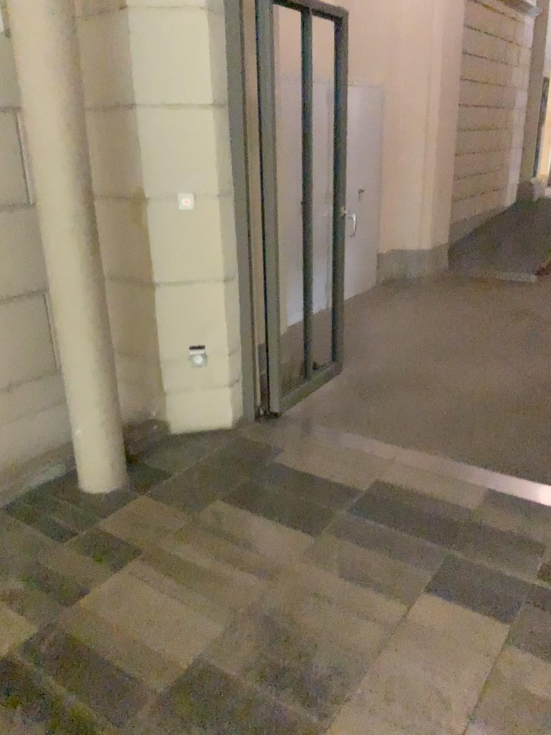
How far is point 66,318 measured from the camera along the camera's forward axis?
8.19 feet

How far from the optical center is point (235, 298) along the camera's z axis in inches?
124

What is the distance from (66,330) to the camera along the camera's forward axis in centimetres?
251

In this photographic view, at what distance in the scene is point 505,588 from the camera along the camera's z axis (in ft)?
6.98

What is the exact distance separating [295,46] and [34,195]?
2.80 metres

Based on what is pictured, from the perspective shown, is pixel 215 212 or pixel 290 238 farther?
pixel 290 238

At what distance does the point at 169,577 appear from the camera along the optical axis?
2.22 meters

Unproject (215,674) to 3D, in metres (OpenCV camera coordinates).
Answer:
(-0.18, 0.91, 1.82)

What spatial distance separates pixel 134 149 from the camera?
2.84 metres

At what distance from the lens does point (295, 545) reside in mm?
2381

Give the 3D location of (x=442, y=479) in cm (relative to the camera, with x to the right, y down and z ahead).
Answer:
(75, 52, 280)

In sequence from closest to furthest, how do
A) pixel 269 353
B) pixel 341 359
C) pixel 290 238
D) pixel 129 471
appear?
1. pixel 129 471
2. pixel 269 353
3. pixel 290 238
4. pixel 341 359

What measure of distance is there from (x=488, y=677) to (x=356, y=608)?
1.48ft

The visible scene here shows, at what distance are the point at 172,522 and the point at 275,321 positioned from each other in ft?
4.92

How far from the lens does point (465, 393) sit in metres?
3.73

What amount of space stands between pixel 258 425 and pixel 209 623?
1.48 metres

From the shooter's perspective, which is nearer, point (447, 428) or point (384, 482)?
point (384, 482)

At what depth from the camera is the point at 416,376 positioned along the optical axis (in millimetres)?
4023

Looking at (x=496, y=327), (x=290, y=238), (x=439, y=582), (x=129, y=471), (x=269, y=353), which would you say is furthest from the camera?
(x=496, y=327)

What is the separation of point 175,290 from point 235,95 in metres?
0.95

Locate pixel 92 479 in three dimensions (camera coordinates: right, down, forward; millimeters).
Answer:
(-818, 505, 2729)

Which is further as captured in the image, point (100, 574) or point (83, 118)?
point (83, 118)

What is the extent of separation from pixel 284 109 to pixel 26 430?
2878 mm
